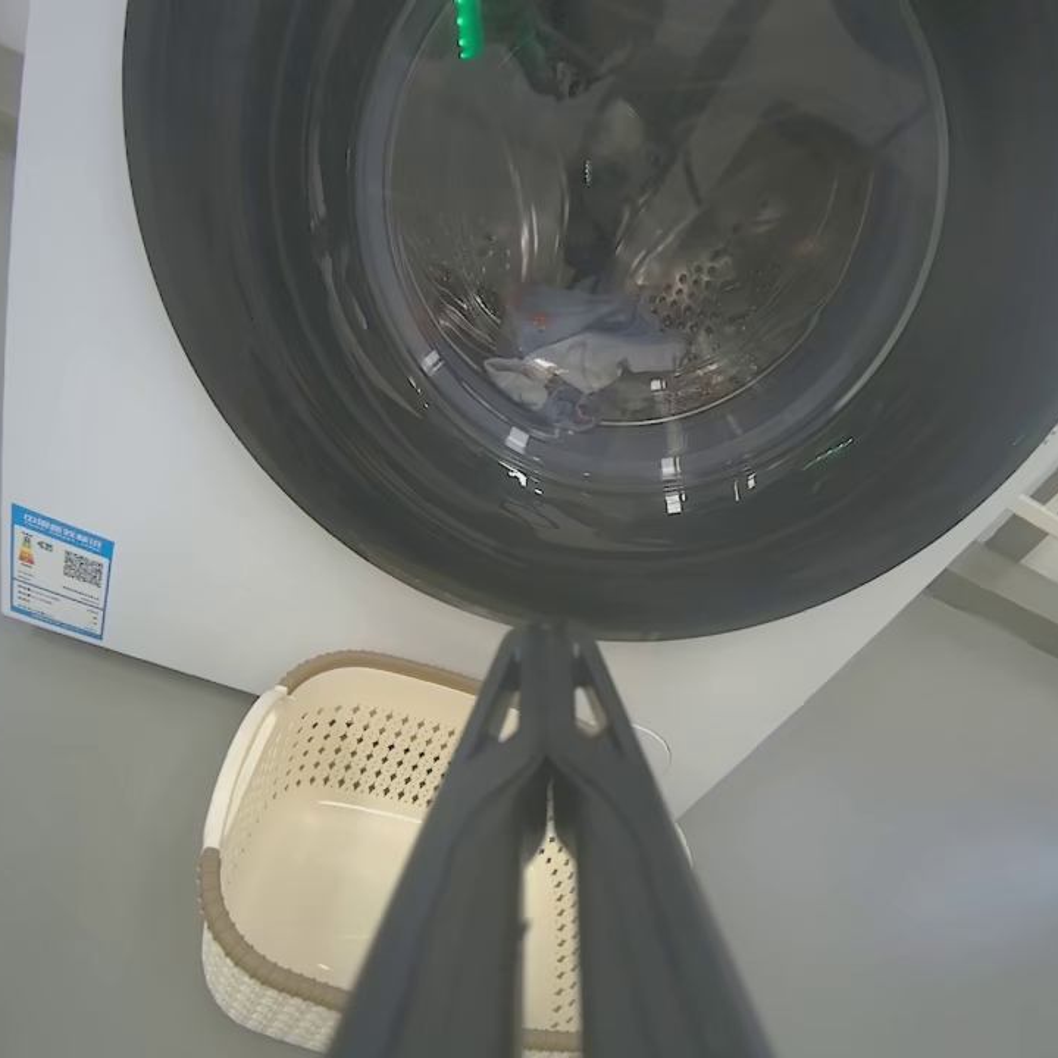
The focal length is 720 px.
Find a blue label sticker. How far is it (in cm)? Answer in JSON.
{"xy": [56, 553], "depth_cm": 47.9}
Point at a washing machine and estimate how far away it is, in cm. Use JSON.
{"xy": [591, 313], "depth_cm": 46.3}
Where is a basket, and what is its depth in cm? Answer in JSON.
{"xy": [343, 744], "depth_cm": 52.4}
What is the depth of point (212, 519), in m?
0.458
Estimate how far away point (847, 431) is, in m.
0.404
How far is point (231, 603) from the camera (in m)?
0.502
